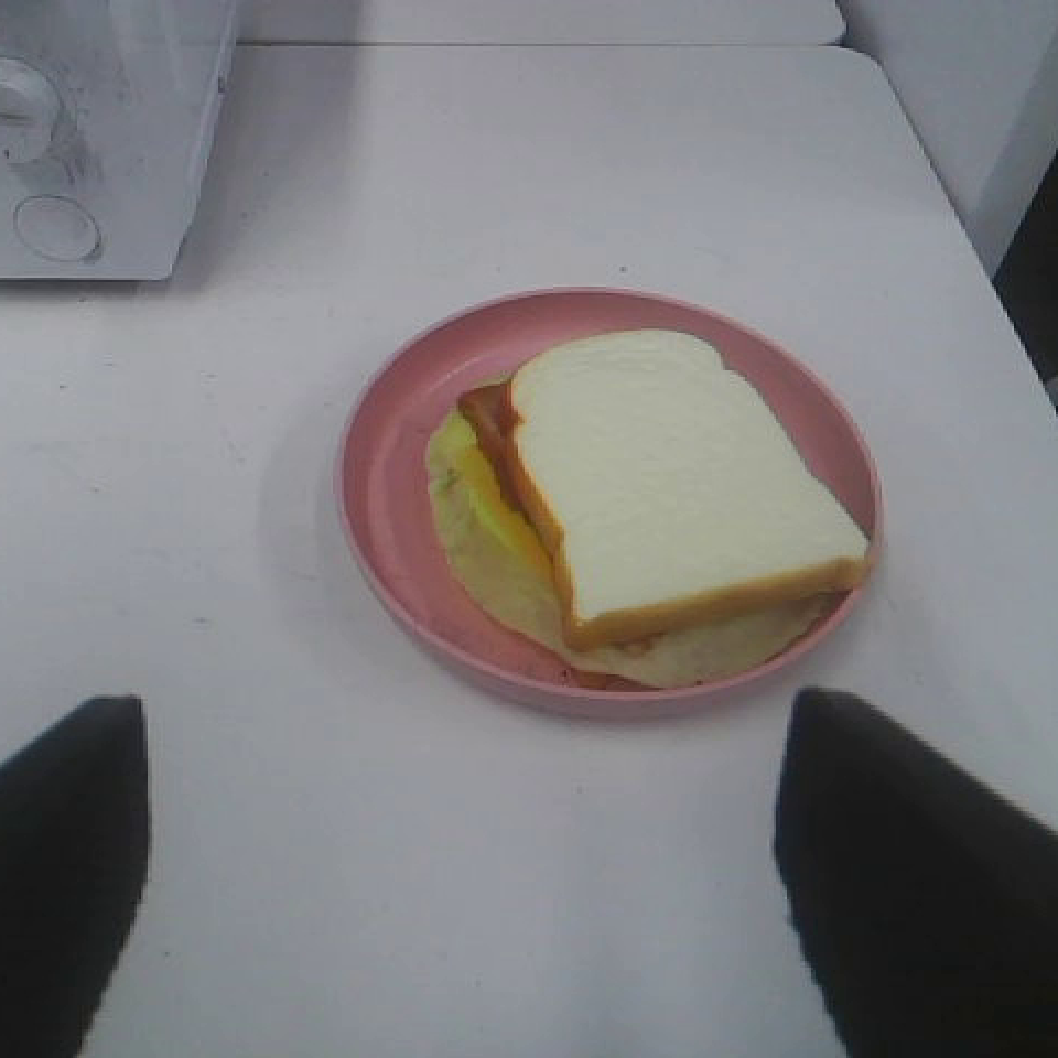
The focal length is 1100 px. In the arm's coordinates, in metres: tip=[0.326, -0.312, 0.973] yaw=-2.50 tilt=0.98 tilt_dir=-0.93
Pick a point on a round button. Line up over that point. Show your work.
Round button: at (56, 225)
Where the gripper would land: below the image
Offset right in the image: about -0.172 m
Offset up in the image: about 0.338 m
Image right, in the arm's axes = (cos(yaw), sin(yaw)) = (cos(-2.50), sin(-2.50)) = (-0.801, -0.598)
Image up, in the arm's axes = (-sin(yaw), cos(yaw)) = (0.598, -0.801)
Move = offset right * image right + offset up * image up = -0.172 * (-0.801, -0.598) + 0.338 * (0.598, -0.801) = (0.340, -0.168) m
Goal = tip + move = (0.326, -0.312) + (0.340, -0.168) = (0.666, -0.480) m
Length of the move = sqrt(0.340^2 + (-0.168)^2) = 0.379 m
Lined up before moving (within 0.02 m)? 0.379 >= 0.02, so no
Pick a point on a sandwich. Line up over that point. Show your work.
Sandwich: at (629, 508)
Where the gripper would land: below the image
Offset right in the image: about 0.067 m
Offset up in the image: about 0.176 m
Image right, in the arm's axes = (cos(yaw), sin(yaw)) = (cos(-2.50), sin(-2.50)) = (-0.801, -0.598)
Image up, in the arm's axes = (-sin(yaw), cos(yaw)) = (0.598, -0.801)
Move = offset right * image right + offset up * image up = 0.067 * (-0.801, -0.598) + 0.176 * (0.598, -0.801) = (0.052, -0.181) m
Goal = tip + move = (0.326, -0.312) + (0.052, -0.181) = (0.378, -0.493) m
Length of the move = sqrt(0.052^2 + (-0.181)^2) = 0.188 m
Lined up before moving (within 0.02 m)? 0.188 >= 0.02, so no
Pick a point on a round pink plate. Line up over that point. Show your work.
Round pink plate: at (481, 342)
Where the gripper would land: below the image
Offset right in the image: about 0.018 m
Offset up in the image: about 0.293 m
Image right, in the arm's axes = (cos(yaw), sin(yaw)) = (cos(-2.50), sin(-2.50)) = (-0.801, -0.598)
Image up, in the arm's axes = (-sin(yaw), cos(yaw)) = (0.598, -0.801)
Move = offset right * image right + offset up * image up = 0.018 * (-0.801, -0.598) + 0.293 * (0.598, -0.801) = (0.161, -0.245) m
Goal = tip + move = (0.326, -0.312) + (0.161, -0.245) = (0.487, -0.557) m
Length of the move = sqrt(0.161^2 + (-0.245)^2) = 0.293 m
Lined up before moving (within 0.02 m)? 0.293 >= 0.02, so no
